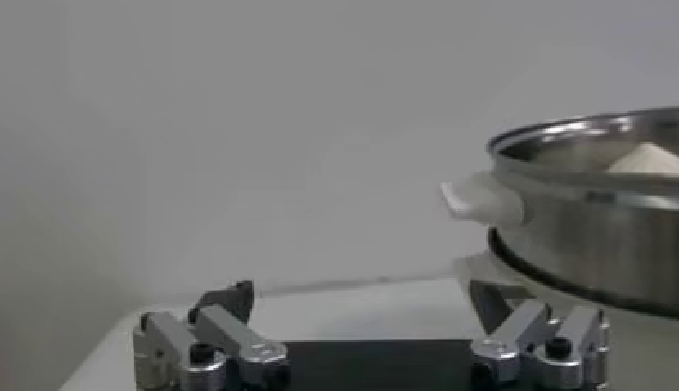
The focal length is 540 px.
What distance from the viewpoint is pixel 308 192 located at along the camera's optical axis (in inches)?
27.99

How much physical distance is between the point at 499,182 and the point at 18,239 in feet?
2.166

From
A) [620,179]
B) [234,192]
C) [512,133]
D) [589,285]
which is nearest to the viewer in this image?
[620,179]

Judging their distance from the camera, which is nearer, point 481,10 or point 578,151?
point 578,151

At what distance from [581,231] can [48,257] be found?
0.690 m

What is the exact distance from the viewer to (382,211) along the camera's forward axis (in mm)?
719

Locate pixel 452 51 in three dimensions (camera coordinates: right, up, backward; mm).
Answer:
(142, 181, -667)

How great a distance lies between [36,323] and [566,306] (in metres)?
0.723

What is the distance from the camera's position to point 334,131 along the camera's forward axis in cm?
69.1

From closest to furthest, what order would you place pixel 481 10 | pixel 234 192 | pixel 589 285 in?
pixel 589 285 < pixel 481 10 < pixel 234 192

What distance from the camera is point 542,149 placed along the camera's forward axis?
0.447m

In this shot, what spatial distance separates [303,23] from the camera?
2.149 ft

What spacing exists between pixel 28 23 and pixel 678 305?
0.724 m

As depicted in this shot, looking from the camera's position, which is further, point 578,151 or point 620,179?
point 578,151

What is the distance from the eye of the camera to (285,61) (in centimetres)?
66.7

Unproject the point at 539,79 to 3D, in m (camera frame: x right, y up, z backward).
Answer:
(0.254, 0.148, -0.677)

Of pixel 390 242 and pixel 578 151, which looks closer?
pixel 578 151

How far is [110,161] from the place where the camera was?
69.7cm

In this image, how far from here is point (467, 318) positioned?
24.46 inches

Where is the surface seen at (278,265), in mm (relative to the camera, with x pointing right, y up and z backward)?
(-82, -94, -737)

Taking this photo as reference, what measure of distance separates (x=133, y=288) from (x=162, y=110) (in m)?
0.251

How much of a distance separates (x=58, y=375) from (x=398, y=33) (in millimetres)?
672

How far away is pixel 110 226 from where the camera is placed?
72.0 cm
